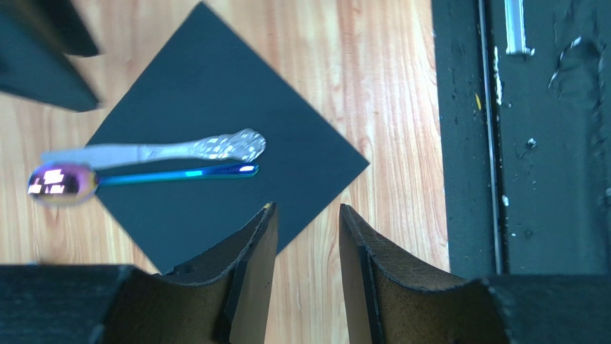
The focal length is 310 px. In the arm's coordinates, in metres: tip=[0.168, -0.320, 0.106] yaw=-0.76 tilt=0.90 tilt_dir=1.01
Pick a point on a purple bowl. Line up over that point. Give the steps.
Purple bowl: pixel (61, 183)
Spot straight below the gripper: (337, 199)
Gap right in the picture ≈ -0.236 m
Gap up in the picture ≈ 0.009 m
Picture right, in the arm's axes = (cos(yaw), sin(yaw)) = (cos(-0.76), sin(-0.76)) = (0.725, -0.689)
Picture up, in the arm's axes = (-sin(yaw), cos(yaw)) = (0.689, 0.725)
Move = gap right × picture right + gap up × picture up = -0.236 × (0.725, -0.689) + 0.009 × (0.689, 0.725) = (-0.165, 0.169) m
Goal = tip + move = (0.168, -0.320) + (-0.165, 0.169) = (0.003, -0.151) m
Length of the move = √((-0.165)² + 0.169²) = 0.236 m
Lined up before moving (within 0.02 m)? 0.236 ≥ 0.02, so no
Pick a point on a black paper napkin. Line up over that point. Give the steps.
Black paper napkin: pixel (215, 108)
Spot straight below the gripper: (337, 199)
Gap right in the picture ≈ -0.104 m
Gap up in the picture ≈ 0.075 m
Picture right, in the arm's axes = (cos(yaw), sin(yaw)) = (cos(-0.76), sin(-0.76)) = (0.725, -0.689)
Picture up, in the arm's axes = (-sin(yaw), cos(yaw)) = (0.689, 0.725)
Move = gap right × picture right + gap up × picture up = -0.104 × (0.725, -0.689) + 0.075 × (0.689, 0.725) = (-0.024, 0.126) m
Goal = tip + move = (0.168, -0.320) + (-0.024, 0.126) = (0.144, -0.194) m
Length of the move = √((-0.024)² + 0.126²) = 0.128 m
Lined up before moving (within 0.02 m)? 0.128 ≥ 0.02, so no
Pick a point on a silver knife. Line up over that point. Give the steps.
Silver knife: pixel (172, 149)
Spot straight below the gripper: (337, 199)
Gap right in the picture ≈ -0.145 m
Gap up in the picture ≈ 0.039 m
Picture right, in the arm's axes = (cos(yaw), sin(yaw)) = (cos(-0.76), sin(-0.76)) = (0.725, -0.689)
Picture up, in the arm's axes = (-sin(yaw), cos(yaw)) = (0.689, 0.725)
Move = gap right × picture right + gap up × picture up = -0.145 × (0.725, -0.689) + 0.039 × (0.689, 0.725) = (-0.078, 0.128) m
Goal = tip + move = (0.168, -0.320) + (-0.078, 0.128) = (0.090, -0.192) m
Length of the move = √((-0.078)² + 0.128²) = 0.150 m
Lined up before moving (within 0.02 m)? 0.150 ≥ 0.02, so no
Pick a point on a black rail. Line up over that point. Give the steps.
Black rail: pixel (489, 137)
Spot straight below the gripper: (337, 199)
Gap right in the picture ≈ 0.110 m
Gap up in the picture ≈ 0.048 m
Picture right, in the arm's axes = (cos(yaw), sin(yaw)) = (cos(-0.76), sin(-0.76)) = (0.725, -0.689)
Picture up, in the arm's axes = (-sin(yaw), cos(yaw)) = (0.689, 0.725)
Move = gap right × picture right + gap up × picture up = 0.110 × (0.725, -0.689) + 0.048 × (0.689, 0.725) = (0.113, -0.041) m
Goal = tip + move = (0.168, -0.320) + (0.113, -0.041) = (0.281, -0.361) m
Length of the move = √(0.113² + (-0.041)²) = 0.120 m
Lined up before moving (within 0.02 m)? 0.120 ≥ 0.02, so no
